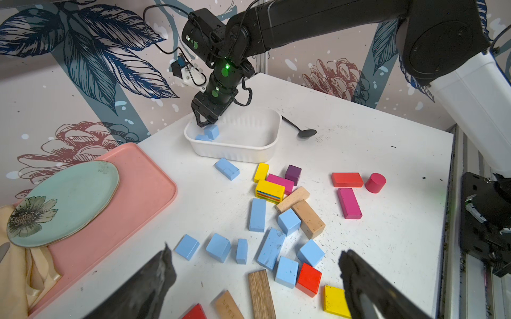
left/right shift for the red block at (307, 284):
7.8 centimeters right
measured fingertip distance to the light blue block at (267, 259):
23.3 centimeters
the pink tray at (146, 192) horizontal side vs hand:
left
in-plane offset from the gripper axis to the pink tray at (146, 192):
24.8 centimeters left, then 16.9 centimeters down
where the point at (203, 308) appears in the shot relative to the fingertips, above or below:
below
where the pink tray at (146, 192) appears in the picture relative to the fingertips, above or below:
above
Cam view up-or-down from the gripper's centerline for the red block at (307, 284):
down
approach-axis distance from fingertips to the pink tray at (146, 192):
27.2 centimeters
